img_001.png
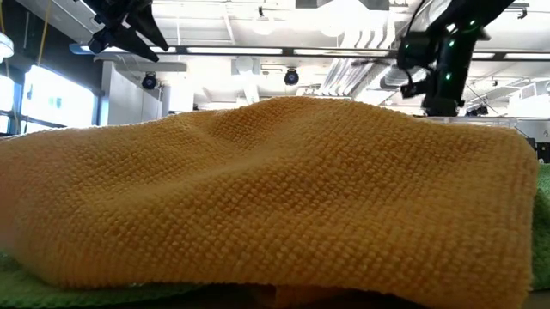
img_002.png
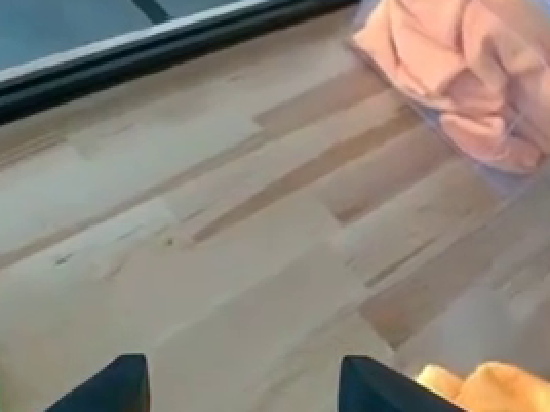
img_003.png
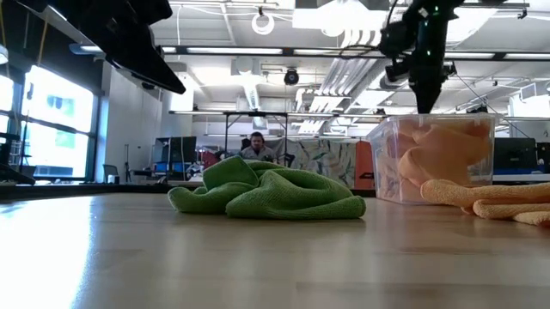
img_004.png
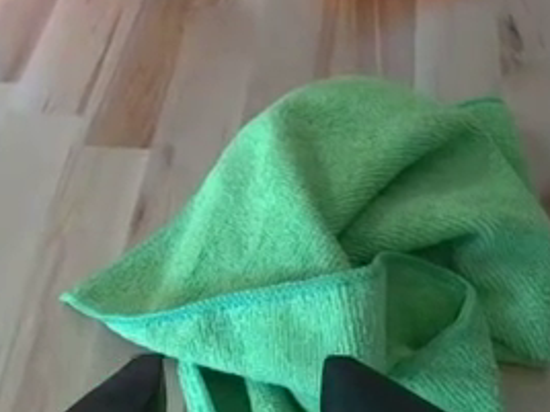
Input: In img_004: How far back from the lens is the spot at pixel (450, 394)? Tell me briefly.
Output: The camera is 243 mm from the spot at pixel (450, 394).
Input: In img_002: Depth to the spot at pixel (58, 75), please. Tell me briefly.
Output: I'd say 464 mm.
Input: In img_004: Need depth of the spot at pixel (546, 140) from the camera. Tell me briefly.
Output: 349 mm, roughly.
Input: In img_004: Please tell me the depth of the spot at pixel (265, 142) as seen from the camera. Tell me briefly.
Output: The camera is 290 mm from the spot at pixel (265, 142).
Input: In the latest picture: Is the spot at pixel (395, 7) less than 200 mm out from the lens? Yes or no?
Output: No
